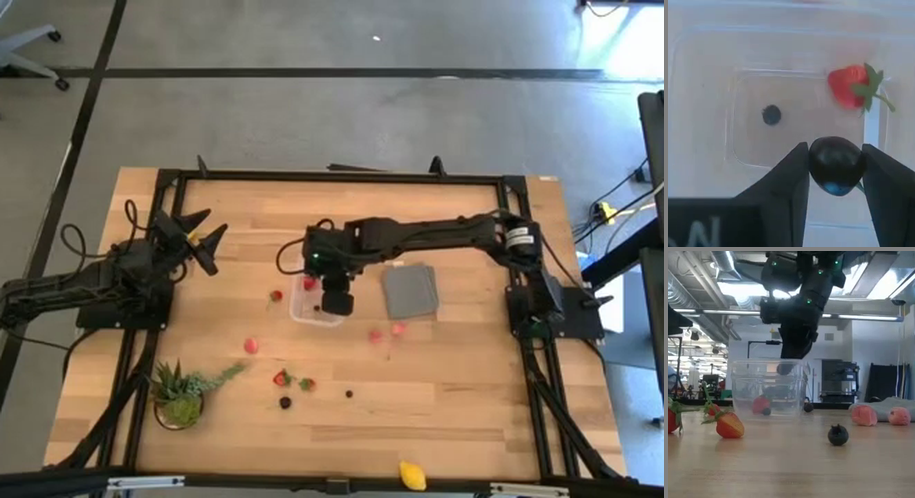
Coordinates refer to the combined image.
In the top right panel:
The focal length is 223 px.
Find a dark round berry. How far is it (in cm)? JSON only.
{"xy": [835, 164], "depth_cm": 8.9}
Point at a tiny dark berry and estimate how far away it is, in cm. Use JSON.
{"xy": [772, 114], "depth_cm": 17.9}
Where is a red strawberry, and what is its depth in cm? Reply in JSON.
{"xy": [848, 84], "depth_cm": 16.2}
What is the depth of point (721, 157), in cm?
18.3
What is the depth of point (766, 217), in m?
0.05
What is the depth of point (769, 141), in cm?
18.1
